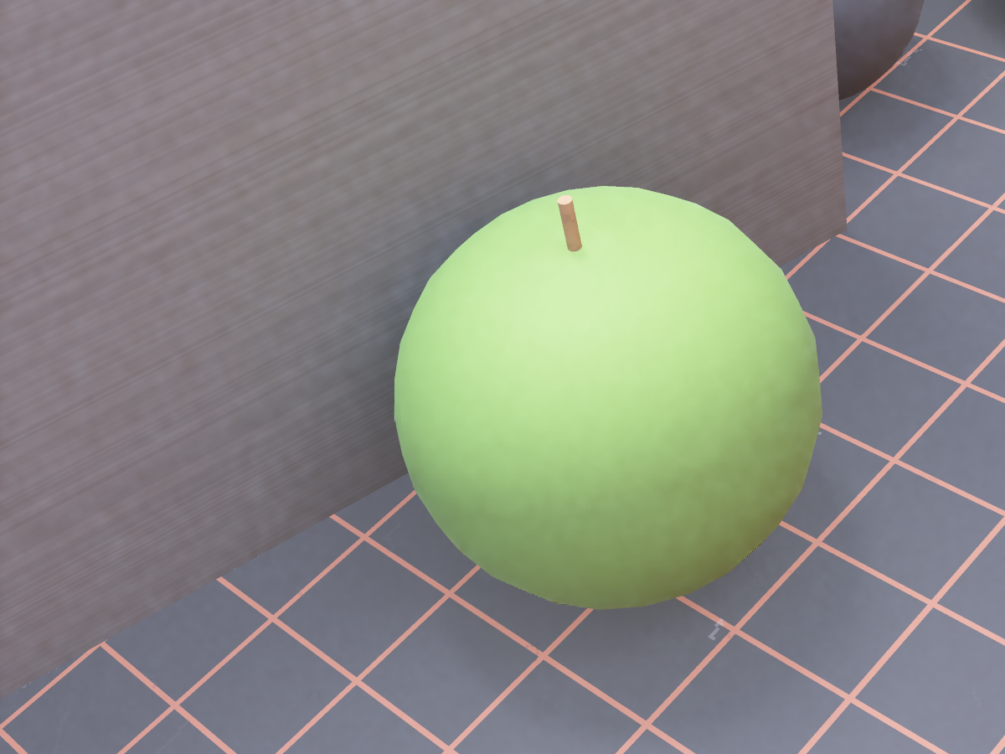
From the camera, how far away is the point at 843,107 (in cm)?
41.0

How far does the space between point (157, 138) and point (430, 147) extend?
54 millimetres

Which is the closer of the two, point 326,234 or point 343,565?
point 326,234

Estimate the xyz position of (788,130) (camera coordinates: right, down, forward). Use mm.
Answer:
(61, -53, 350)

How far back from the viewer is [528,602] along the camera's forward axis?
0.317 meters

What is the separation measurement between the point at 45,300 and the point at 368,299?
64 millimetres

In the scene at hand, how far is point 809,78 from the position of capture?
1.130 feet

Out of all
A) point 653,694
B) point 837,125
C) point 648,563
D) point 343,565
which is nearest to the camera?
point 648,563

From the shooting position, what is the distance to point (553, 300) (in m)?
0.271

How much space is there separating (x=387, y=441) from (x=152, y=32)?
107 millimetres

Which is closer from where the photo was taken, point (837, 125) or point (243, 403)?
point (243, 403)

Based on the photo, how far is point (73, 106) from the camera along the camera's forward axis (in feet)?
0.868

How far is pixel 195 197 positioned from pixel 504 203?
0.065 meters

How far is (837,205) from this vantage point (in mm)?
371

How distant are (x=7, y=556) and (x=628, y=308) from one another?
128 millimetres

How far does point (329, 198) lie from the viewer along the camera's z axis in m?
0.299

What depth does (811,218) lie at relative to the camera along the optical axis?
36.9 centimetres

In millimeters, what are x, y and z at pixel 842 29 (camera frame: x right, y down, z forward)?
(78, -80, 376)

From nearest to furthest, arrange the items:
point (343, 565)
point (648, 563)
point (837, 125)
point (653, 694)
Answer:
point (648, 563), point (653, 694), point (343, 565), point (837, 125)

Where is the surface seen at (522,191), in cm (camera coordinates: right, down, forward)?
(0.4, -3.6, 32.2)

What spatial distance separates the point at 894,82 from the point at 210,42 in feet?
0.677

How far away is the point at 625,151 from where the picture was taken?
0.330 m
